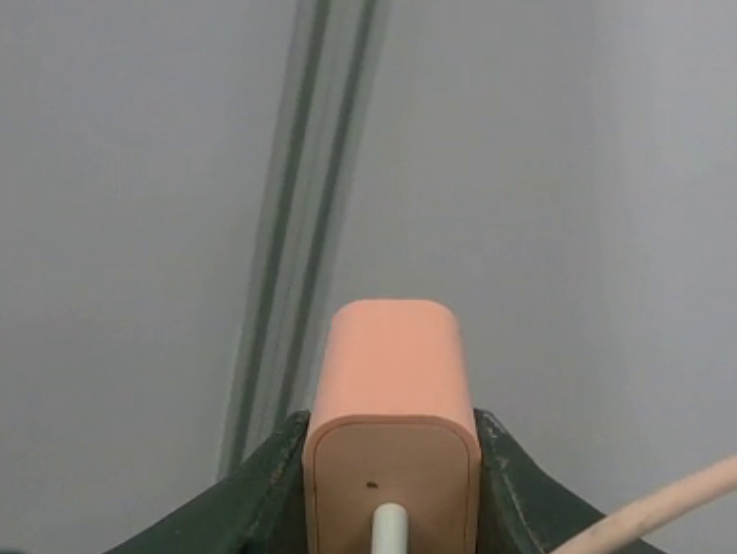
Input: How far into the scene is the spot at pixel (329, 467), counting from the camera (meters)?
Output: 0.11 m
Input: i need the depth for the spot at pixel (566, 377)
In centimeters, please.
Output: 32 cm
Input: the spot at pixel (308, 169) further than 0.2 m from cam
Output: yes
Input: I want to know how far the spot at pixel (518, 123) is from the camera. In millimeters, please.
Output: 317 mm
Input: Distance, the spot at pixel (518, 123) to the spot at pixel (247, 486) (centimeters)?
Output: 25 cm
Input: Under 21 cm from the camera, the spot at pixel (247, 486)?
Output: yes
